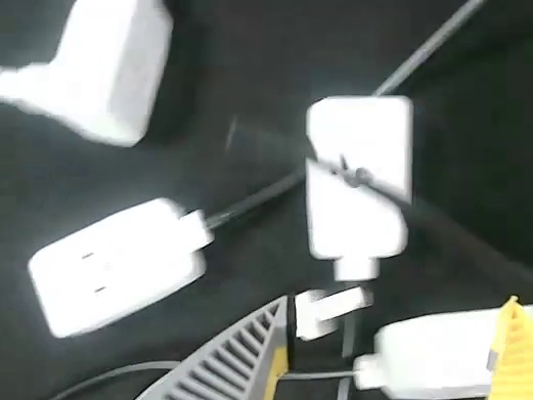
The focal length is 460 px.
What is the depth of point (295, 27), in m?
0.167
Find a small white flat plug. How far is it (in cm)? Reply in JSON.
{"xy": [327, 309], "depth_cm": 14.1}
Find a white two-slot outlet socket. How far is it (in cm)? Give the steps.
Pixel: (113, 266)
Endpoints: (40, 302), (205, 224)
Apparent size = √((205 − 40)² + (302 − 224)²) = 183 px
Actual size ≈ 5.7 cm
Depth = focal length × actual size ÷ apparent size = 460 × 5.7 ÷ 183 = 14.3 cm
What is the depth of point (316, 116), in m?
0.141
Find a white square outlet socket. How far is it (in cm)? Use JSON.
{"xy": [359, 154], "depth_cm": 13.9}
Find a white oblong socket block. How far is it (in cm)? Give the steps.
Pixel: (435, 358)
Endpoints: (426, 315), (429, 399)
Apparent size = √((429 − 426)² + (399 − 315)²) = 84 px
Actual size ≈ 2.6 cm
Depth = focal length × actual size ÷ apparent size = 460 × 2.6 ÷ 84 = 14.2 cm
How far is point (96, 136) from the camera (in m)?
0.164
